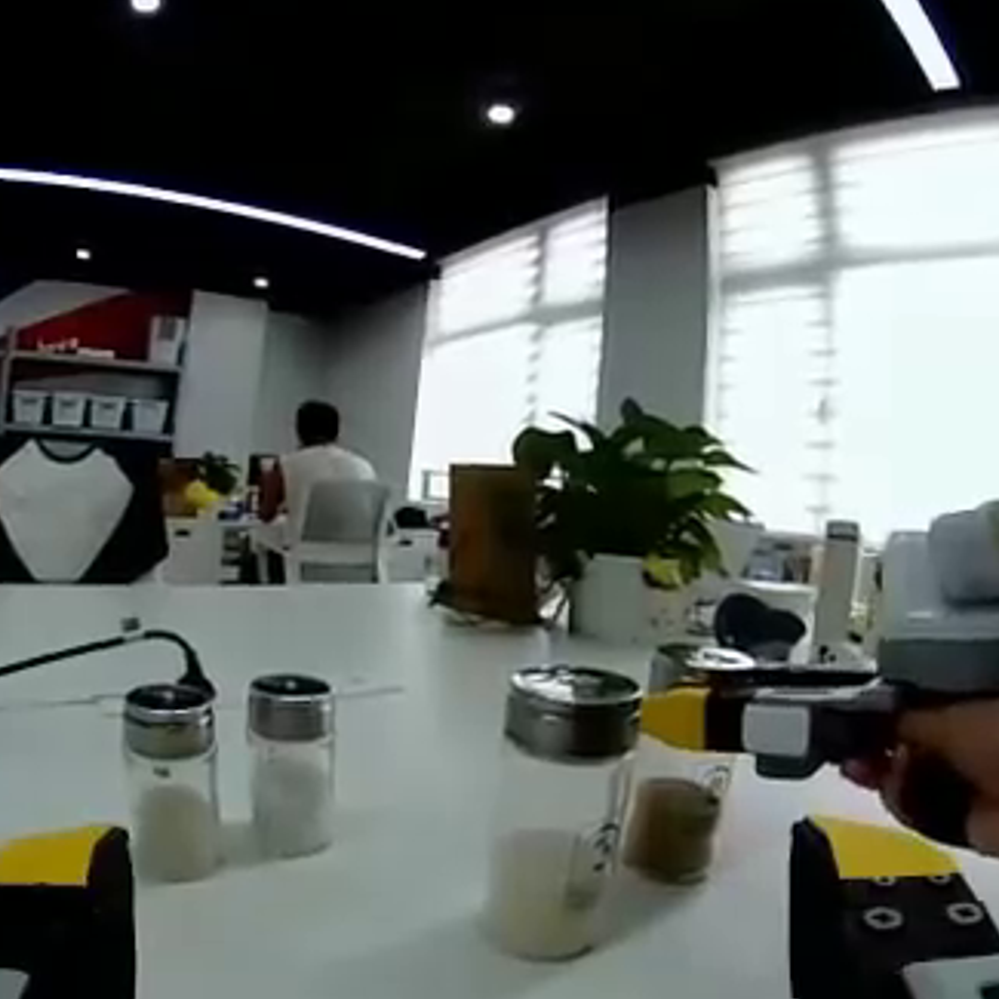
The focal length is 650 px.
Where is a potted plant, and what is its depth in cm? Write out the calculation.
Pixel: (634, 496)
Edges: (542, 548), (729, 494)
Size in the image = √((729 − 542)² + (548 − 494)²) = 195 px
True size ≈ 29.3 cm
Distance = focal length × true size ÷ size in the image = 650 × 29.3 ÷ 195 = 97.7 cm
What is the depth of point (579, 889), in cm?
23.0
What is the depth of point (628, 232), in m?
2.882
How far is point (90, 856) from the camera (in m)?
0.087
